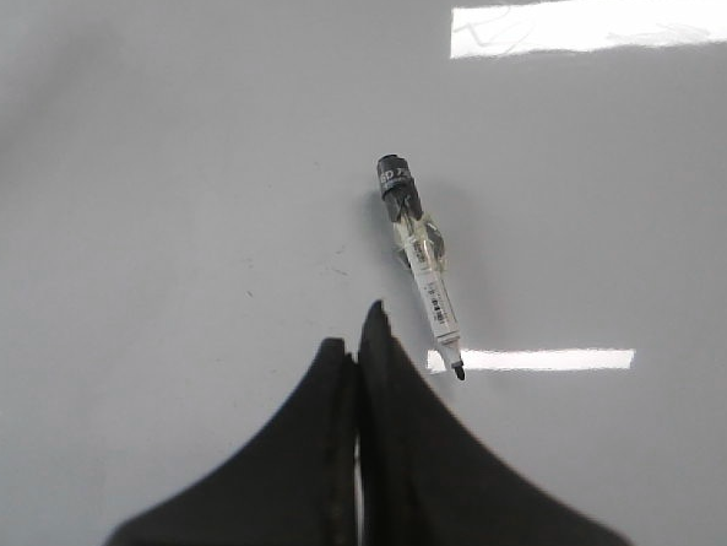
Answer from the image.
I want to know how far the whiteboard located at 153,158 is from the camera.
Close to 399 millimetres.
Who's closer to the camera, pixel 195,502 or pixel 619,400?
The closer one is pixel 195,502.
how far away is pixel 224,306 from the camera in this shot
371 millimetres or so.
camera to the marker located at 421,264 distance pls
346 millimetres or so.
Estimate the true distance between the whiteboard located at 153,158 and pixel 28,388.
Around 159 millimetres.
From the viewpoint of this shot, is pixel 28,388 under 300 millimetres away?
no
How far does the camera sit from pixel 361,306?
The camera is 365 millimetres from pixel 361,306.
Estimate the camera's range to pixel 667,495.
I'd estimate 334 millimetres.
